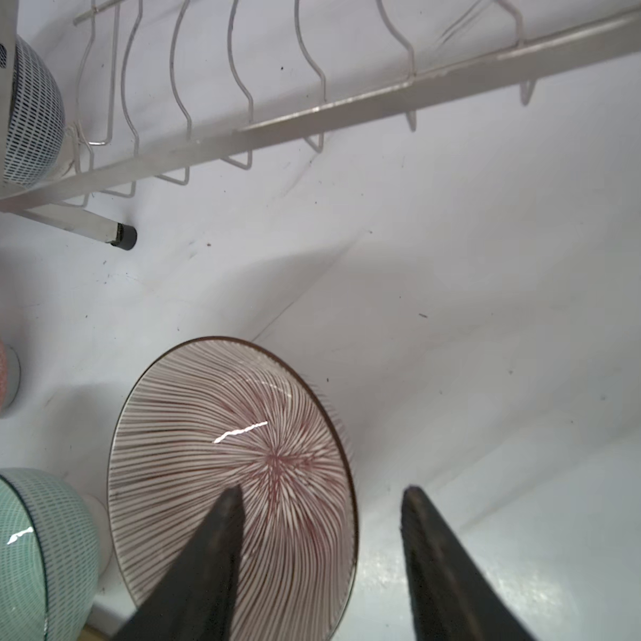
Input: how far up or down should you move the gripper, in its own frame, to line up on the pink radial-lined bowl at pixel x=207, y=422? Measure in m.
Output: down 0.042
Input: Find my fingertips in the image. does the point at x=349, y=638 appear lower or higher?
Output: lower
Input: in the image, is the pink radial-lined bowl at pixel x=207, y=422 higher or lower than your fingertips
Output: higher
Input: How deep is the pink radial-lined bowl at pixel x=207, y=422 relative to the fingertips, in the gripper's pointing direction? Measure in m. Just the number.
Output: 0.073
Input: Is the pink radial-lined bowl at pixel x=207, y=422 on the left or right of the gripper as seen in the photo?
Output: left
